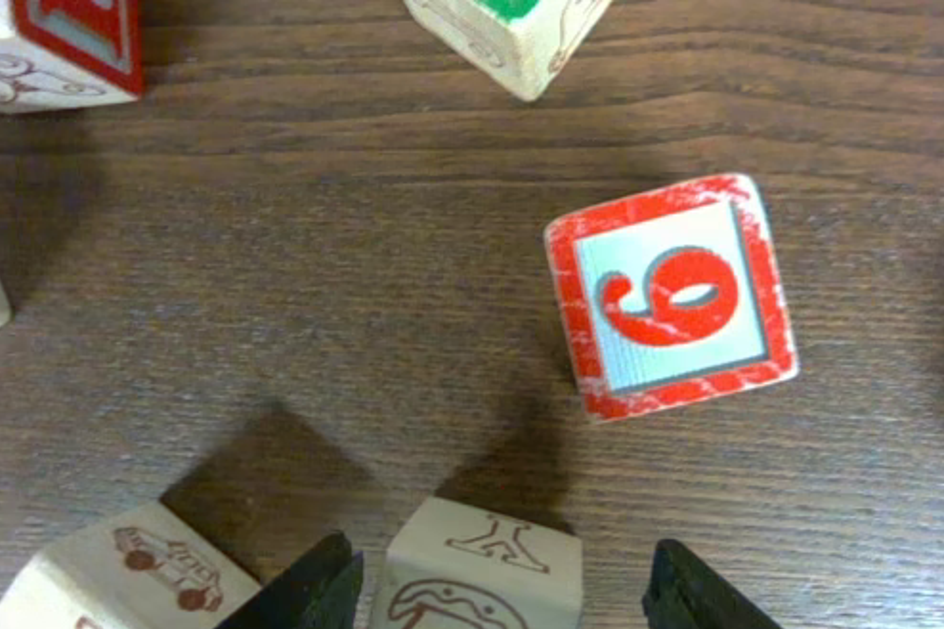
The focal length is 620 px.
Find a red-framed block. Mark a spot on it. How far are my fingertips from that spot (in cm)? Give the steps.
Where the fingertips would meet: pixel (497, 570), depth ≈ 9.5 cm
Red-framed block: pixel (664, 257), depth ≈ 8.6 cm
Forward = object depth − fingertip depth = 8.6 − 9.5 = -0.9 cm
Right of the fingertips ≈ 2.3 cm
Down from the fingertips ≈ -4.7 cm
Distance = √(forward² + right² + down²) = √((-0.9)² + 2.3² + (-4.7)²) = 5.3 cm
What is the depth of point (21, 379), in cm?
13.2
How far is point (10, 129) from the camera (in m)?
0.130
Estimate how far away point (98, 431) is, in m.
0.130
